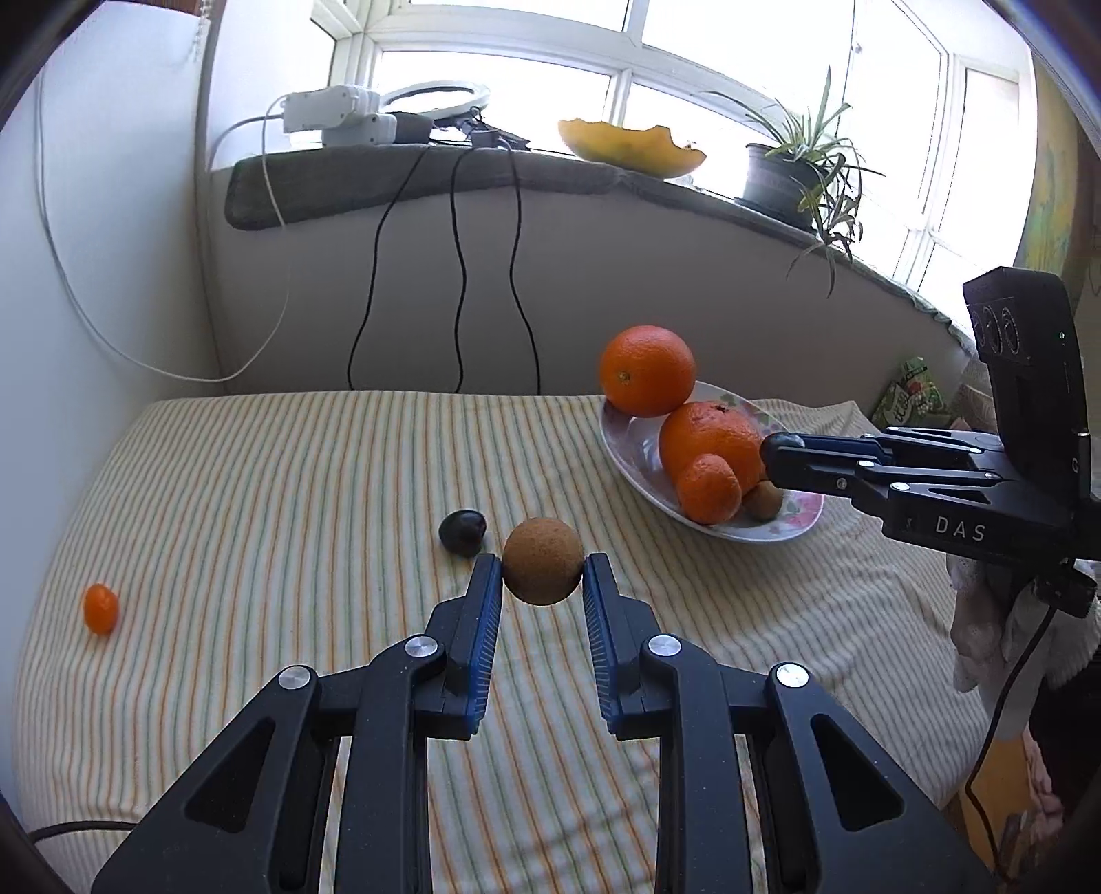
(1) Where should a text box go to avoid covering the potted plant, right or left?
Solution: Left.
(2) Of the left or right border of the picture, which does the potted plant sit nearer to?
Solution: Right.
(3) After a quarter turn to the right, which edge would the striped cloth seen at [258, 535] be closer to, the bottom or top?
Solution: Top.
